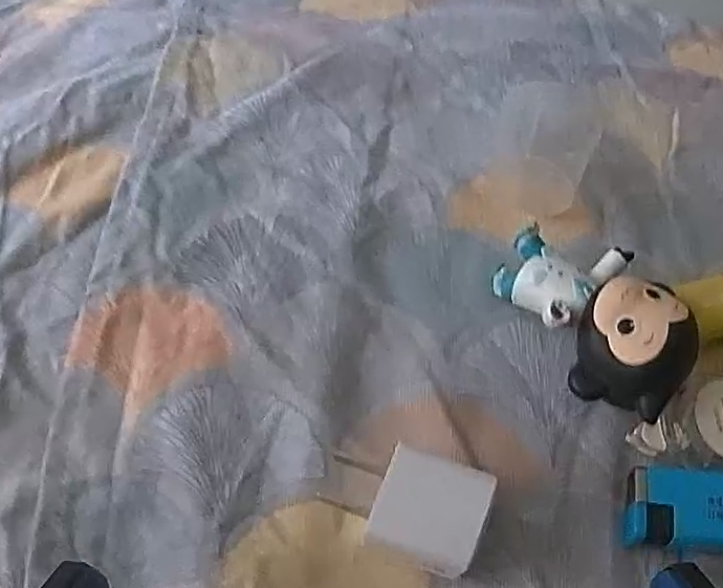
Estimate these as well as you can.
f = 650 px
[request] How far away from the viewer does pixel (281, 419) sit?
1. 40.3 centimetres 2. 18.6 centimetres
[reply] 2
[request] How far away from the viewer does pixel (3, 373) sit?
1. 8.8 centimetres 2. 18.9 centimetres 3. 40.3 centimetres
[reply] 2
[request] How far away from the viewer does pixel (521, 375) sit?
1. 20.0 centimetres 2. 12.0 centimetres
[reply] 1
[request] How far away from the viewer does pixel (79, 49) sit?
1. 27.6 centimetres 2. 13.4 centimetres 3. 6.5 centimetres
[reply] 1
[request] How far away from the viewer does pixel (582, 344) sit?
1. 36.6 centimetres 2. 18.3 centimetres
[reply] 2
[request] How far away from the viewer does pixel (236, 585) sit?
1. 16.0 centimetres 2. 10.8 centimetres 3. 23.6 centimetres
[reply] 1
[request] I want to know how far pixel (423, 418) is from the camera.
1. 43.0 centimetres 2. 18.9 centimetres 3. 64.8 centimetres 4. 28.5 centimetres
[reply] 2
